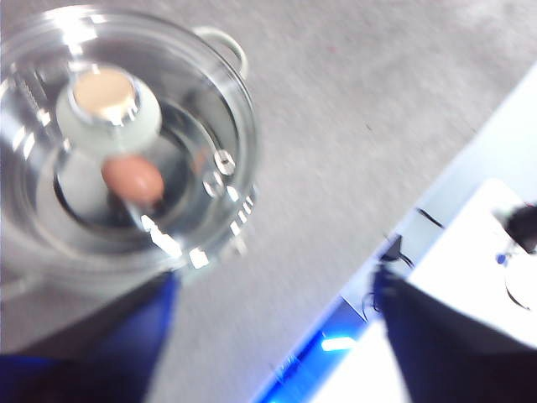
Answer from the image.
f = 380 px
Input: Which side of the frame should the arm head for if it wants to touch the lid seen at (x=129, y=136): left or right?
Output: left
Input: Counting pixel columns from the left edge, does the lid come before the middle column?
Output: yes
